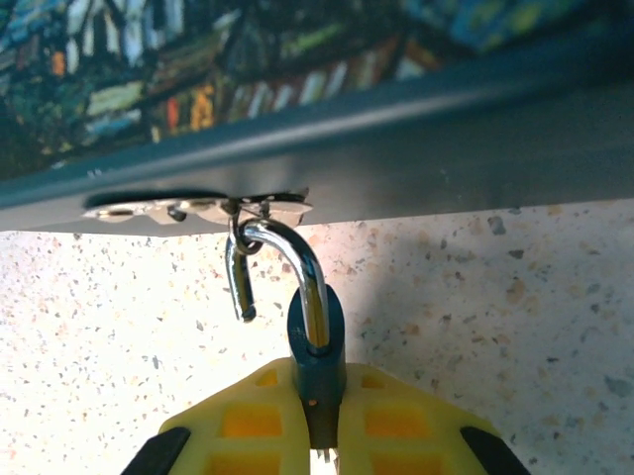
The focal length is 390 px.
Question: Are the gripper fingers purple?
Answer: No, they're yellow.

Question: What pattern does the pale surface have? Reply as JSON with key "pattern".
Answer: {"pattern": "speckled"}

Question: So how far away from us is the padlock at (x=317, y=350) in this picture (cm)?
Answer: 7.3 centimeters.

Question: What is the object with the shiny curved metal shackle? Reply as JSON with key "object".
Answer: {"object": "padlock"}

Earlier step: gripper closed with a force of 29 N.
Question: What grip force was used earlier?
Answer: The gripper closed with a force of 29 N.

